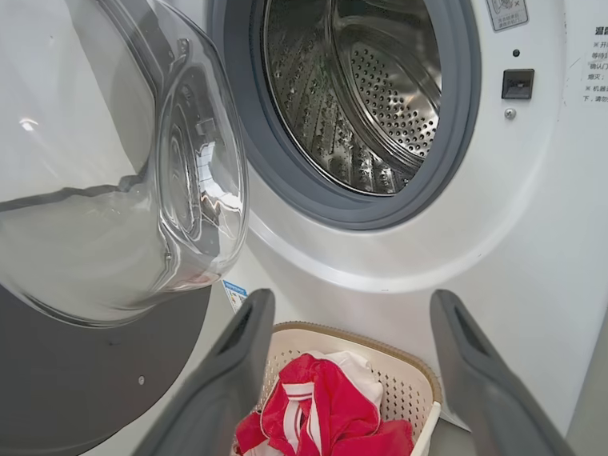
farther from viewpoint point (284, 56) vs point (582, 94)	point (284, 56)
range point (291, 148) to point (319, 342)	29.5 cm
nearer to lens (point (480, 130) / point (291, 148))	point (480, 130)
camera depth of point (319, 342)	59.5 cm
